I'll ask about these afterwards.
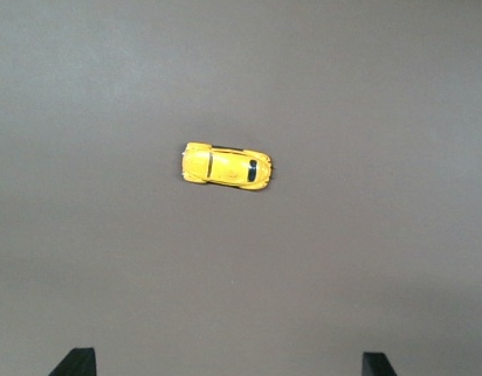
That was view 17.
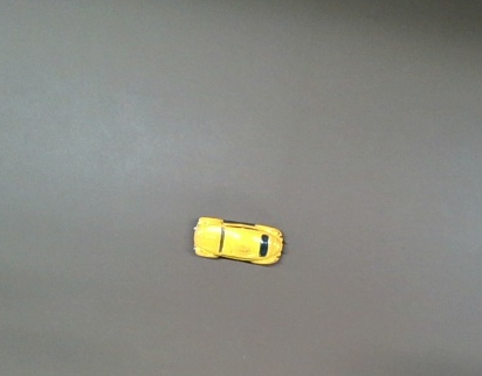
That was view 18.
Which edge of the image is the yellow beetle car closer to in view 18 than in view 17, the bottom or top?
bottom
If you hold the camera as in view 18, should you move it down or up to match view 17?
down
